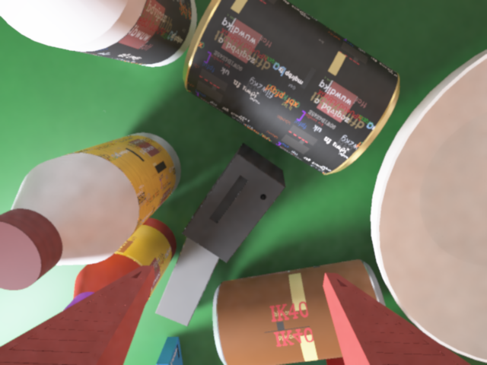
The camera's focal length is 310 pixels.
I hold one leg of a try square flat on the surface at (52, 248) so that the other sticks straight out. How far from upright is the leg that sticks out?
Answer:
~90°.
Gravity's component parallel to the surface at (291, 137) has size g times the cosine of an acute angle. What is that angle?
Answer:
~46°.
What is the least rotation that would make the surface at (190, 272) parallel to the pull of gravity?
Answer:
~90°.
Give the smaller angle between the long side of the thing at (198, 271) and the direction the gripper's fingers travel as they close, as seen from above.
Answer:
~69°.
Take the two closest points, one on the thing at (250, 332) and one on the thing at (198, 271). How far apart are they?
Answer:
~1 centimetre.
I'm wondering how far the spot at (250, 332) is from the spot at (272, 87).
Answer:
~17 centimetres.
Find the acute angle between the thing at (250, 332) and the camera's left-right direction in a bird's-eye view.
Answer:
~13°.
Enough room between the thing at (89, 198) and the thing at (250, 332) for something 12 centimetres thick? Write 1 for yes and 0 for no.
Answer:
0
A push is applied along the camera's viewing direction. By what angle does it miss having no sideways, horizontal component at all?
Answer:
~17°.
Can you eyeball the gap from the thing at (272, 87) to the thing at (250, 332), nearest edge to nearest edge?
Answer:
~8 centimetres.
